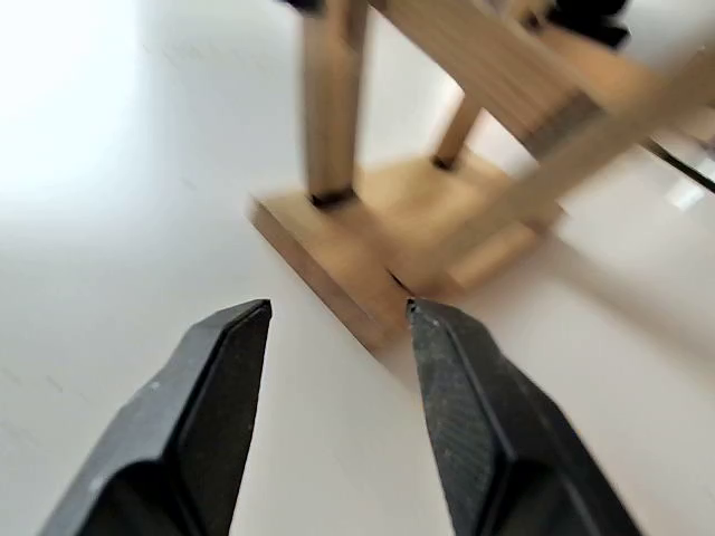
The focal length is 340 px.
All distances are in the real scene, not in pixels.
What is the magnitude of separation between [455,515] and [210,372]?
5.5 centimetres

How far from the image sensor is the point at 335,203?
0.740ft

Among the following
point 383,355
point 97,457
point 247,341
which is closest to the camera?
point 97,457

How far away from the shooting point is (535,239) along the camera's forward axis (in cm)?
28.1

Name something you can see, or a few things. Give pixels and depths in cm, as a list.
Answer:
- seat board (370, 262): 19.5 cm

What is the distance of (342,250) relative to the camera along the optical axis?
0.646 ft

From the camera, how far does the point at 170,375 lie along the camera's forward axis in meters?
0.06

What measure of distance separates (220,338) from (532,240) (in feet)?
0.90

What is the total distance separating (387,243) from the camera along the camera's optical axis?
210 mm

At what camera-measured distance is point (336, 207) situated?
224mm

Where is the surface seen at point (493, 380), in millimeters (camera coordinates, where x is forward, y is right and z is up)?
(61, 25, -17)

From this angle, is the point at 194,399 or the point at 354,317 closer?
the point at 194,399

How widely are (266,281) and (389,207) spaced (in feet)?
0.34

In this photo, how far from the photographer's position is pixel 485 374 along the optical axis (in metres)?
0.06

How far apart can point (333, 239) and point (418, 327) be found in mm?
120

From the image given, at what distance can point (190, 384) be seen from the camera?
0.199 ft

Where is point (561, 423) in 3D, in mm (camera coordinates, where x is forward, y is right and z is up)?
(58, 36, -23)

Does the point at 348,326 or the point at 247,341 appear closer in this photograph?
the point at 247,341
